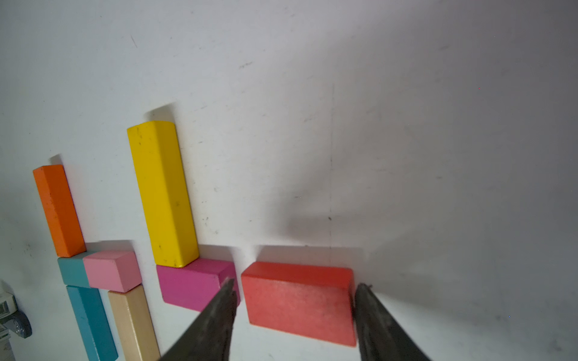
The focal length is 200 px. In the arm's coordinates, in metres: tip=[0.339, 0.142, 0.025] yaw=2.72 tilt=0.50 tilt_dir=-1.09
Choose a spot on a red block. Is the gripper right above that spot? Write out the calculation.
Red block: pixel (299, 299)
Going straight down, the gripper lands at: (302, 291)
Gap right in the image ≈ -0.002 m
Gap up in the image ≈ -0.004 m
Image right, in the arm's axes = (cos(yaw), sin(yaw)) = (cos(2.72), sin(2.72)) = (-0.912, 0.409)
Image up, in the arm's axes = (-sin(yaw), cos(yaw)) = (-0.409, -0.912)
Move = gap right · image right + gap up · image up = -0.002 · (-0.912, 0.409) + (-0.004) · (-0.409, -0.912) = (0.003, 0.003) m
Goal = tip + move = (0.339, 0.142) + (0.003, 0.003) = (0.342, 0.145) m
Length of the move = √(0.003² + 0.003²) = 0.004 m
Lined up (within 0.02 m)? 0.004 < 0.02, so yes
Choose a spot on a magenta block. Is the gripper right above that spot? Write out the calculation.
Magenta block: pixel (190, 288)
Going straight down, the gripper lands at: (302, 291)
Gap right in the image ≈ -0.079 m
Gap up in the image ≈ -0.024 m
Image right, in the arm's axes = (cos(yaw), sin(yaw)) = (cos(2.72), sin(2.72)) = (-0.912, 0.409)
Image up, in the arm's axes = (-sin(yaw), cos(yaw)) = (-0.409, -0.912)
Move = gap right · image right + gap up · image up = -0.079 · (-0.912, 0.409) + (-0.024) · (-0.409, -0.912) = (0.082, -0.010) m
Goal = tip + move = (0.339, 0.142) + (0.082, -0.010) = (0.421, 0.132) m
Length of the move = √(0.082² + (-0.010)²) = 0.083 m
Lined up (within 0.02 m)? 0.083 ≥ 0.02, so no
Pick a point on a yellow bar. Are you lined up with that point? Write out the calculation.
Yellow bar: pixel (162, 194)
Going straight down, the gripper lands at: (302, 291)
Gap right in the image ≈ -0.096 m
Gap up in the image ≈ 0.035 m
Image right, in the arm's axes = (cos(yaw), sin(yaw)) = (cos(2.72), sin(2.72)) = (-0.912, 0.409)
Image up, in the arm's axes = (-sin(yaw), cos(yaw)) = (-0.409, -0.912)
Move = gap right · image right + gap up · image up = -0.096 · (-0.912, 0.409) + 0.035 · (-0.409, -0.912) = (0.073, -0.071) m
Goal = tip + move = (0.339, 0.142) + (0.073, -0.071) = (0.412, 0.071) m
Length of the move = √(0.073² + (-0.071)²) = 0.102 m
Lined up (within 0.02 m)? 0.102 ≥ 0.02, so no
